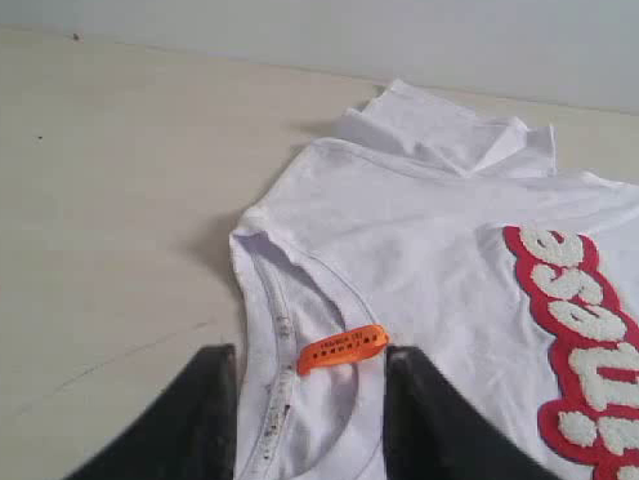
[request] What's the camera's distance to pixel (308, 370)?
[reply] approx. 33.4 cm
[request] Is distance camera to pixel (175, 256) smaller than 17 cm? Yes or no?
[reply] no
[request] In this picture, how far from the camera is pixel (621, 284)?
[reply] approx. 44.3 cm
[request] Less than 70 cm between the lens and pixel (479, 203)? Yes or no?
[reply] yes
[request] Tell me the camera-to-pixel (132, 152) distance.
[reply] approx. 49.4 cm
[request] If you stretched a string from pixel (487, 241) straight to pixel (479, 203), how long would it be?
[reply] approx. 5.3 cm
